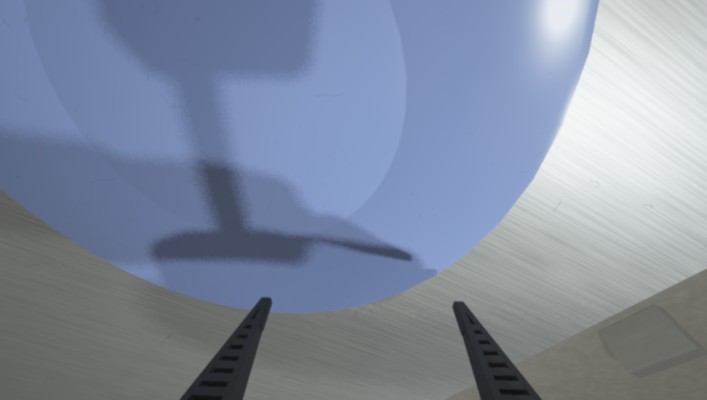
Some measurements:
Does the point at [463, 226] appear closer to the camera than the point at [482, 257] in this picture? yep
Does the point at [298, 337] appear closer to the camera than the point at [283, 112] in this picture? nope
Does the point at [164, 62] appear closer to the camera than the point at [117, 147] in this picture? yep
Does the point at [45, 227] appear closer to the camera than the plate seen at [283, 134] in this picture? nope
